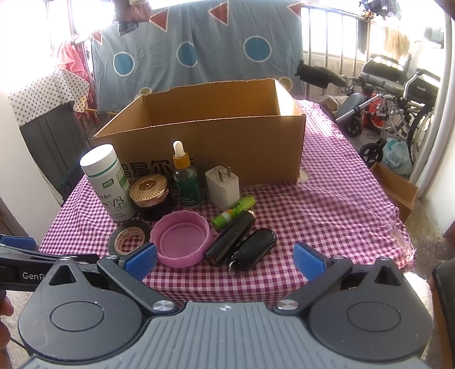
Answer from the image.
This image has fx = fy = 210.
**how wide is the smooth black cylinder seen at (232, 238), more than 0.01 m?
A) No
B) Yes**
B)

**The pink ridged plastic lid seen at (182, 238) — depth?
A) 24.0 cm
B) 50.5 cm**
A)

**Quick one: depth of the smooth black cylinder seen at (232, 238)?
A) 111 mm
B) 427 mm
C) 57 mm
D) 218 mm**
D)

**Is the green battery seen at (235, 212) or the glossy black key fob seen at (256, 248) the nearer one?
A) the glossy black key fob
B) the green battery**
A)

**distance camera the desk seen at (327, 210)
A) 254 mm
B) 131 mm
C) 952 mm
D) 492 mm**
A)

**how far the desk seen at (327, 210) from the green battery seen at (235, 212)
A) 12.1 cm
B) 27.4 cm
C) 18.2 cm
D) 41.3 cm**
A)

